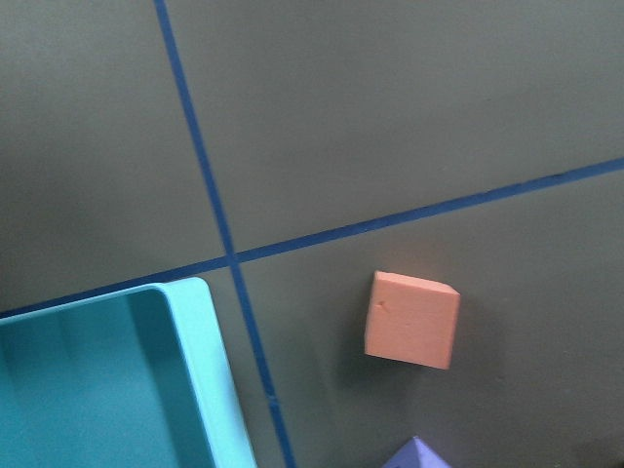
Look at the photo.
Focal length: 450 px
the depth at the surface at 207,16 in inches? 16.2 inches
Length of the straight line joining the surface at 150,358 and the surface at 572,18 in inches? 19.1 inches
In this picture, how far from the camera is the surface at 159,264 in inches? 16.9 inches
From where this photo was taken, how far away is the surface at 527,417 in inches? 15.9 inches
What is the Euclidean distance between the surface at 517,446 and the surface at 527,417 in inches? 1.1 inches
camera to the surface at 517,446 distance pls
(in inches) 16.0 inches
